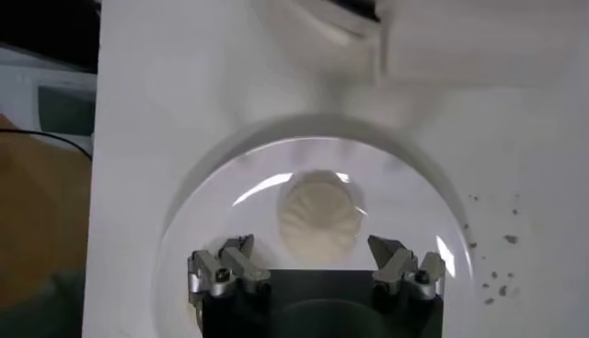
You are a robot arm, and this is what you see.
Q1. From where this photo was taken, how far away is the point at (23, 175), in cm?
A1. Maybe 102.4cm.

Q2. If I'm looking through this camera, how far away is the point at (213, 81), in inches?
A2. I'd say 11.9in.

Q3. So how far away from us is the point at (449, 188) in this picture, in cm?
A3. Somewhere near 31.0cm.

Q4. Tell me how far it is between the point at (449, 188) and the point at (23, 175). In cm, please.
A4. Roughly 131.0cm in a straight line.

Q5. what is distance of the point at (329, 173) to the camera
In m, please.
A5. 0.296m.

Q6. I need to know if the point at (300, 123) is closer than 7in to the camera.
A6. no

